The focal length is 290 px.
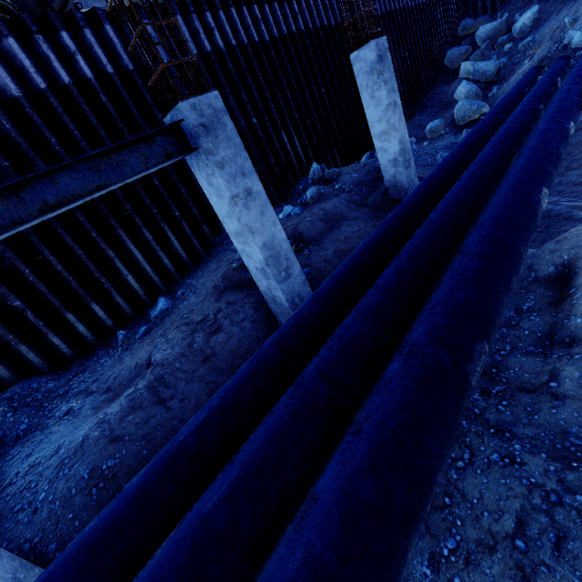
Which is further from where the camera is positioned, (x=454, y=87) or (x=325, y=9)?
(x=454, y=87)

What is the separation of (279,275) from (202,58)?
7.70 m

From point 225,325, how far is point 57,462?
10.8 ft

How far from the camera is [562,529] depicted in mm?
2574

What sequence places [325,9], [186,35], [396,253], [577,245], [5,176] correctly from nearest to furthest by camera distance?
[396,253] → [577,245] → [5,176] → [186,35] → [325,9]

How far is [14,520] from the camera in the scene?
4023mm

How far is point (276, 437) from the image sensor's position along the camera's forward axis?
2398mm

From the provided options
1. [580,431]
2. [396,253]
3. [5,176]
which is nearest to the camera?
[580,431]

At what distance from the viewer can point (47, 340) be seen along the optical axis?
636cm

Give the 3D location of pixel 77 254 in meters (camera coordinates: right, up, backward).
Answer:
(-4.83, 0.83, -6.59)

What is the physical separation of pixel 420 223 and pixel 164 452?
5.14m

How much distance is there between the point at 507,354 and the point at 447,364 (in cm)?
274

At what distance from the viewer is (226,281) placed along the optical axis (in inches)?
270

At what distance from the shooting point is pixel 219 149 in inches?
157

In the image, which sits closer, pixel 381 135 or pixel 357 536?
pixel 357 536

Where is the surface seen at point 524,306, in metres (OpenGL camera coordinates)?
(3.91, -0.27, -4.88)

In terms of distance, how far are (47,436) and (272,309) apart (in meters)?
4.55

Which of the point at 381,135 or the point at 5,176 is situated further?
the point at 381,135

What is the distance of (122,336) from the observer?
6.51 m

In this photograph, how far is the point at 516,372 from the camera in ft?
13.1

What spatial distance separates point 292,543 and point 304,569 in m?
0.16

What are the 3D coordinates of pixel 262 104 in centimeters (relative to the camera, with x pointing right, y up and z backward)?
(-97, 631, -983)

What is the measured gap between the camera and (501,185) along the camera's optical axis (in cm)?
454
